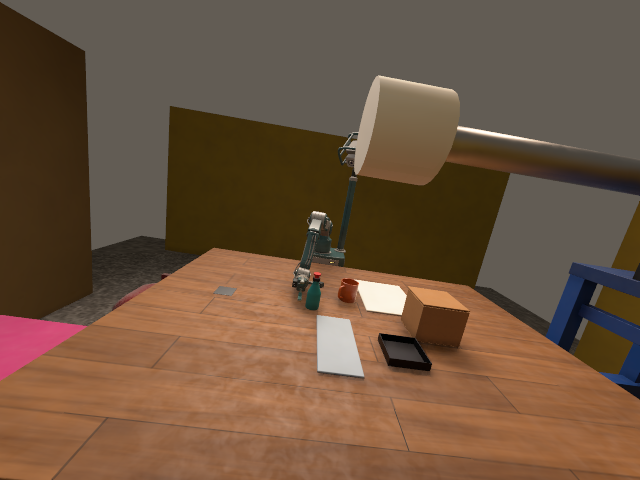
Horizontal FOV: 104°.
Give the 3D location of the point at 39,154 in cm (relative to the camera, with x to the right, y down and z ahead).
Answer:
(-190.9, -58.2, 171.1)

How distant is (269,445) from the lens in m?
0.507

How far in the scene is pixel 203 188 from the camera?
3.569 meters

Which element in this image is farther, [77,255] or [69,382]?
[77,255]

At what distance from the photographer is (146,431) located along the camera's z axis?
495 millimetres

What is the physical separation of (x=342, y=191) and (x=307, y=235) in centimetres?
237.9

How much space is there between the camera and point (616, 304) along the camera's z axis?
208.5cm

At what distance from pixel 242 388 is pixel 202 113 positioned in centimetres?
368.7

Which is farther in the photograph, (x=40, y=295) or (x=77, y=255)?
(x=77, y=255)

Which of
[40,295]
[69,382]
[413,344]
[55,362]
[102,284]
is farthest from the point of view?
[102,284]

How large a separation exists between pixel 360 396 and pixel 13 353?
1.107 metres

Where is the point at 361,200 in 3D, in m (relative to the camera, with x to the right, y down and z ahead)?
(0.602, -0.573, 3.646)

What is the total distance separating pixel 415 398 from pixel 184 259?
3552 mm

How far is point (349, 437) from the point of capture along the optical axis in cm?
55.0

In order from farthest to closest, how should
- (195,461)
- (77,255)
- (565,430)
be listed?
(77,255) → (565,430) → (195,461)

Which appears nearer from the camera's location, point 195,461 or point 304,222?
point 195,461

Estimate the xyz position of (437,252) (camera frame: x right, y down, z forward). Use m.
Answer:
(1.793, 0.191, 3.837)

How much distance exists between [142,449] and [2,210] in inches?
80.54

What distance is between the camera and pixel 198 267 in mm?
1329

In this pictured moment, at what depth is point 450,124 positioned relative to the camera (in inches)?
23.80

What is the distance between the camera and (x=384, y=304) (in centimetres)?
123.1

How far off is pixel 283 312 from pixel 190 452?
56.8 centimetres

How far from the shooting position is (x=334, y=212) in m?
3.677
